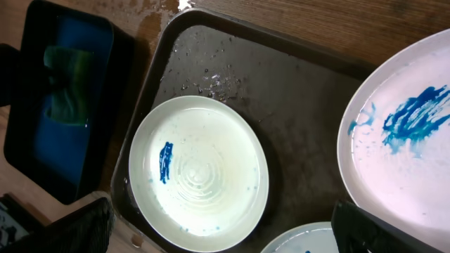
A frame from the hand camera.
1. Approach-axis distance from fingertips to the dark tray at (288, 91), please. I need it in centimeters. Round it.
About 17 cm.
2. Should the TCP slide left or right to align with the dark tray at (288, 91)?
Right.
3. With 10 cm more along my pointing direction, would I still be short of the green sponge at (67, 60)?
Yep.
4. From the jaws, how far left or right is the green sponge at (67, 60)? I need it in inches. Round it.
Left 9 in.
